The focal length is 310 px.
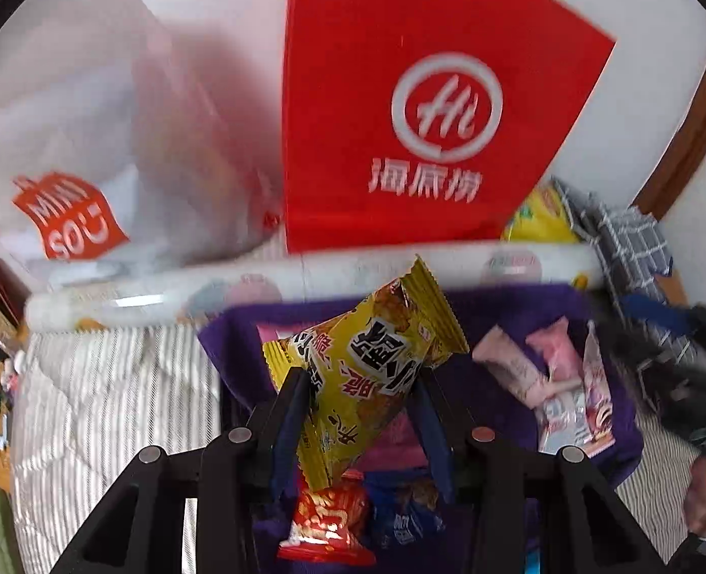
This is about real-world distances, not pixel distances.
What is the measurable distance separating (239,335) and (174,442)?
0.312 feet

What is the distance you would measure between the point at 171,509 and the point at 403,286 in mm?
102

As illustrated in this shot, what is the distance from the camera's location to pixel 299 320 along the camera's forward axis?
0.210 metres

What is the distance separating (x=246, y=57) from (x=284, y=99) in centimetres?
10.9

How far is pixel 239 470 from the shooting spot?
0.062m

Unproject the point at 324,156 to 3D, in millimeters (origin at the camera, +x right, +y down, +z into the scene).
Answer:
(-20, -93, 209)

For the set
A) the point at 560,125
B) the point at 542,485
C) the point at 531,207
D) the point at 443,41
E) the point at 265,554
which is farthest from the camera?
the point at 531,207

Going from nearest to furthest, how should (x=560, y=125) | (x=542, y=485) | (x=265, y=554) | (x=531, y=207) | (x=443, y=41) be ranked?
(x=542, y=485) < (x=265, y=554) < (x=443, y=41) < (x=560, y=125) < (x=531, y=207)

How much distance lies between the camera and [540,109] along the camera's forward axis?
17.8 cm

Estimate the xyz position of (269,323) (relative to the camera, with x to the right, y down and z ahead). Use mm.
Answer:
(-57, 24, 205)

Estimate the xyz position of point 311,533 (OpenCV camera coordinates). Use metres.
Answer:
(-0.024, 0.137, 0.132)

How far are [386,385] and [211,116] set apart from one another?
8.83 inches

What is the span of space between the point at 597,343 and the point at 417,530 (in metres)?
0.213

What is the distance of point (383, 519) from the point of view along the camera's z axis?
144mm

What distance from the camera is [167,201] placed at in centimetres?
17.5

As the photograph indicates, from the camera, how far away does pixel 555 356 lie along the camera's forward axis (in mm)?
226

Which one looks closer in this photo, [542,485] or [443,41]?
[542,485]

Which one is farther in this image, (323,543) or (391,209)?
(391,209)

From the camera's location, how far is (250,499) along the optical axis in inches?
2.42

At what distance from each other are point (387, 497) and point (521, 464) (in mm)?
120

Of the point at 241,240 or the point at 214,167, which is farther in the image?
the point at 241,240

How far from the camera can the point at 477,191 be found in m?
0.247

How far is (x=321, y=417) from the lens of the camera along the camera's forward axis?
0.110 m
